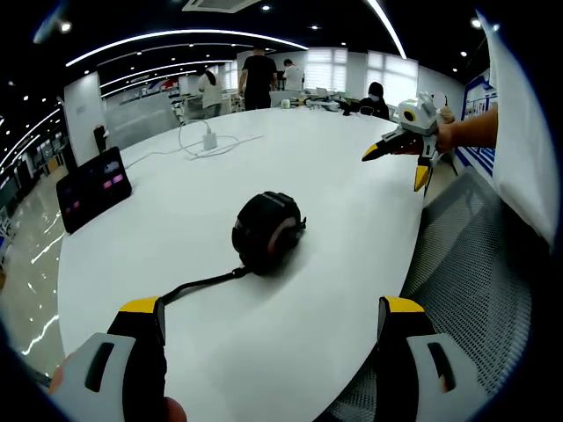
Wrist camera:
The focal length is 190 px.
1. For my depth test, please say which of the point at 359,363 and the point at 369,288 is the farther object.
The point at 369,288
2. how far is the point at 191,163 from the point at 359,363 in real life
Round it.
56 cm
3. So how far is the point at 164,72 from the point at 306,236? Round it.
797 cm
4. I'm wondering how far the point at 369,288 is from the point at 147,82. Round it.
809 cm
5. Estimate depth: the point at 306,236. Round it.
27 cm
